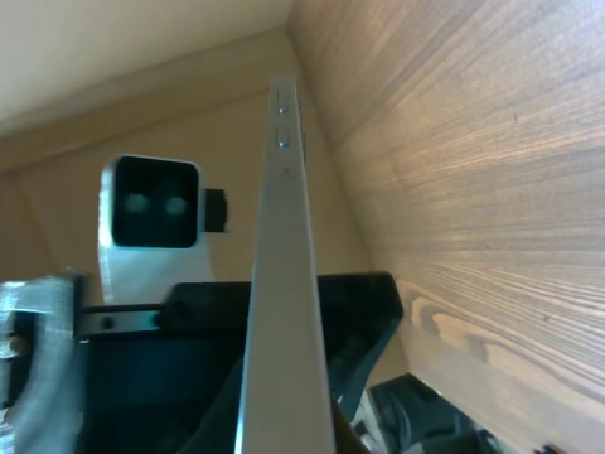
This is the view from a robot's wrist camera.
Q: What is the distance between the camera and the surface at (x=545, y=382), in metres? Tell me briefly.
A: Looking through the camera, the surface at (x=545, y=382) is about 0.472m away.
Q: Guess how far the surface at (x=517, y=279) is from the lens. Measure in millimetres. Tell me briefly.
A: In this image, the depth of the surface at (x=517, y=279) is roughly 450mm.
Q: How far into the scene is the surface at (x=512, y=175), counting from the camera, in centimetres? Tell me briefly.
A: The surface at (x=512, y=175) is at a depth of 40.0cm.
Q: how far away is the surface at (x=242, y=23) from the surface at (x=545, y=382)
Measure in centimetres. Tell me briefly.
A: From the surface at (x=545, y=382) to the surface at (x=242, y=23) it is 73.8cm.
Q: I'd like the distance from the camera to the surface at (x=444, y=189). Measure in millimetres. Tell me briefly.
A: The surface at (x=444, y=189) lies at roughly 519mm from the camera.
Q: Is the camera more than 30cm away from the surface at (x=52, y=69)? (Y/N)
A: Y
